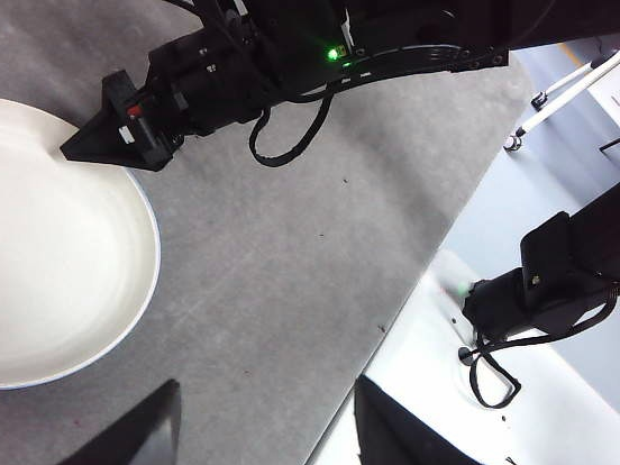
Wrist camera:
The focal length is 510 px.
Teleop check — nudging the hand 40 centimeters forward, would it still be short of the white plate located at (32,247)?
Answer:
no
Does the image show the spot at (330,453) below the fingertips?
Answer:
yes
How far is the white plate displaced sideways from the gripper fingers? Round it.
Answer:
left: 16 centimeters
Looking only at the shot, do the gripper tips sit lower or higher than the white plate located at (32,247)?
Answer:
lower
